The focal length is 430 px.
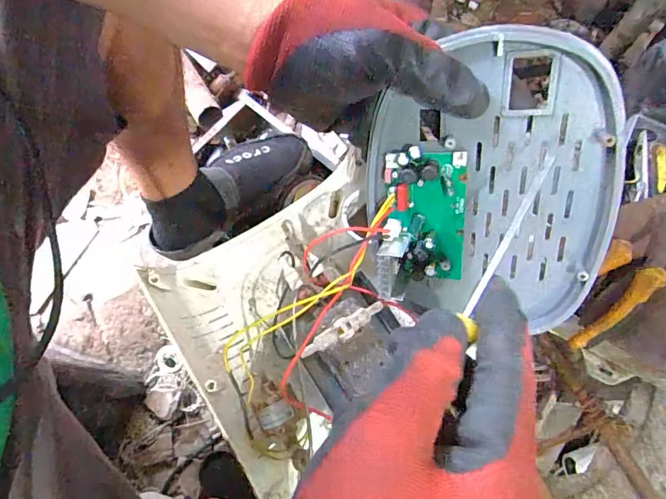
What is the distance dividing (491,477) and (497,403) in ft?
0.086

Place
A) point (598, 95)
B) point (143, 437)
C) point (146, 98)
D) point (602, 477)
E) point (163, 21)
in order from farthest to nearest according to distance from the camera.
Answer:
1. point (143, 437)
2. point (146, 98)
3. point (602, 477)
4. point (163, 21)
5. point (598, 95)

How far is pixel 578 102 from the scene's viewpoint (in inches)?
9.34

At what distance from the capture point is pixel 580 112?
23.9 cm

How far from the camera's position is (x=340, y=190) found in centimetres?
40.2

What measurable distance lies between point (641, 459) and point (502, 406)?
0.989 feet

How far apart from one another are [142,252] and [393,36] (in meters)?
0.672

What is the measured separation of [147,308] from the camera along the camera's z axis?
0.734 m

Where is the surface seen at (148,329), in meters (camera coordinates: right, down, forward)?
(-0.315, 0.137, 0.730)

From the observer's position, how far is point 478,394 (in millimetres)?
170

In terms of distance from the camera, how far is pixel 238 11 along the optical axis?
23.5 centimetres

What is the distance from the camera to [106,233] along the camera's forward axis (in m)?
0.778

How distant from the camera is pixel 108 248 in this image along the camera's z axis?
77.3cm

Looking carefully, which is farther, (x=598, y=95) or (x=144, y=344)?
(x=144, y=344)

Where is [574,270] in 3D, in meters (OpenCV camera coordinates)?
(0.155, 0.013, 0.276)

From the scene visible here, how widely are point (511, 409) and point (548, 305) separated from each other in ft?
0.482

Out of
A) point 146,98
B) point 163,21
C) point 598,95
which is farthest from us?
point 146,98

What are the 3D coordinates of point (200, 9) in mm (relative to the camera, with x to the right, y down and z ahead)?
(-75, -136, 243)

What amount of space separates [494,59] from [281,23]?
0.119 m

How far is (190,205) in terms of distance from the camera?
23.70 inches

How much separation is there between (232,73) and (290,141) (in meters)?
0.231

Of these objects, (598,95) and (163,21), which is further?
(163,21)

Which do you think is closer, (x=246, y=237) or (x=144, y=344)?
(x=246, y=237)
